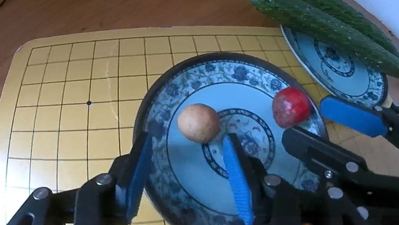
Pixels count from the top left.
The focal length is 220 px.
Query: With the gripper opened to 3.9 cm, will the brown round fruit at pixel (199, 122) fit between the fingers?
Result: yes
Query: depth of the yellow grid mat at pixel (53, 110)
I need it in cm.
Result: 14.7
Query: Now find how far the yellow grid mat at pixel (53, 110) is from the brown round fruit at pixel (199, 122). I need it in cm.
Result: 11.2
